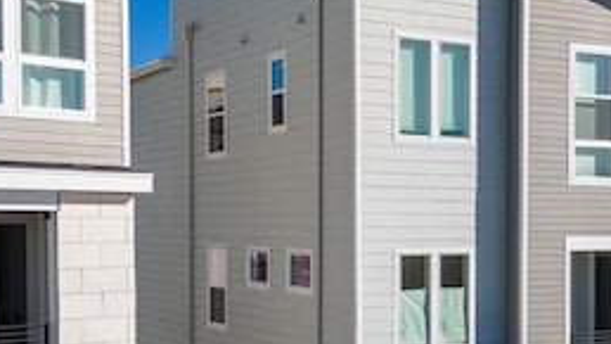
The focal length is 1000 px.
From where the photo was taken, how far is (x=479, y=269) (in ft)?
49.5

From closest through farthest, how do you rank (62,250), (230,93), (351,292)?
(62,250)
(351,292)
(230,93)

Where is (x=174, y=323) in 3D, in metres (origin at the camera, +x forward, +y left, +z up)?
(20.15, 2.59, -3.03)

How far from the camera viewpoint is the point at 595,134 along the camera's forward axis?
15689 mm

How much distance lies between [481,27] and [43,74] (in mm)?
6833

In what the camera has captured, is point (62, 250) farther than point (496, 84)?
No

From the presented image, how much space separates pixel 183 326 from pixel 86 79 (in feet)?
29.5

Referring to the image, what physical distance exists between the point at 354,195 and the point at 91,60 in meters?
4.30

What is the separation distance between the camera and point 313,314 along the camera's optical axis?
50.2ft

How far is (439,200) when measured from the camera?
14886 mm

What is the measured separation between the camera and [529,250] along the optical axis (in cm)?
1507

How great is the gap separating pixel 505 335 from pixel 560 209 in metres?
2.15

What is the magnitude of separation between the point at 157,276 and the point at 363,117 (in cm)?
825

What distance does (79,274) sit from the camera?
37.9ft

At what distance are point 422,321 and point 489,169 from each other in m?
2.57

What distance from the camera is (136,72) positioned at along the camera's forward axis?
21.8m

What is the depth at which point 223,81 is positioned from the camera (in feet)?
60.5

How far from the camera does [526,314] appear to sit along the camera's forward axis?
14994 millimetres

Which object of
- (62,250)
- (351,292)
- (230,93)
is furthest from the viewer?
(230,93)

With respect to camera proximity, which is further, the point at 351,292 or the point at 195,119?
the point at 195,119

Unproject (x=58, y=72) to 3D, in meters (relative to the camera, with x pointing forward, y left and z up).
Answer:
(11.58, 2.70, 1.07)

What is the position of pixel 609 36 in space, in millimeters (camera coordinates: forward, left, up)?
(15796, -4872, 2172)
